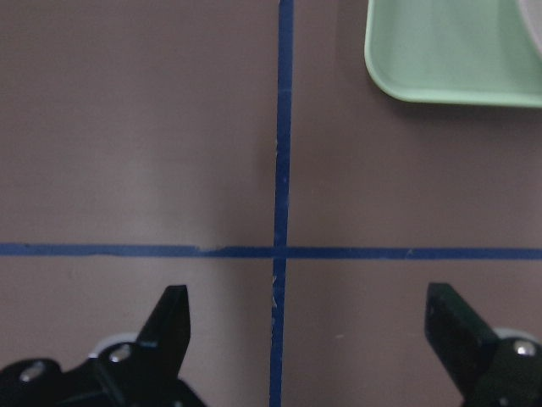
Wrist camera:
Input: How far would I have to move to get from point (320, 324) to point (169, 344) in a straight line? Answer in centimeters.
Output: The Euclidean distance from point (320, 324) to point (169, 344) measures 21.3 centimetres.
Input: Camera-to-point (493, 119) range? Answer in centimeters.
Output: Relative to the camera, point (493, 119) sits at a depth of 28.0 centimetres.
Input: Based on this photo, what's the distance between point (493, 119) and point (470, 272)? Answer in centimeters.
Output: The actual distance between point (493, 119) and point (470, 272) is close to 11.7 centimetres.
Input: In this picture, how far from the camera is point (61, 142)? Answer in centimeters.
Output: Point (61, 142) is at a depth of 27.4 centimetres.
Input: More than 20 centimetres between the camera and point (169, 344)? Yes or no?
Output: no
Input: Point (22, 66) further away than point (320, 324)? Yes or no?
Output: no
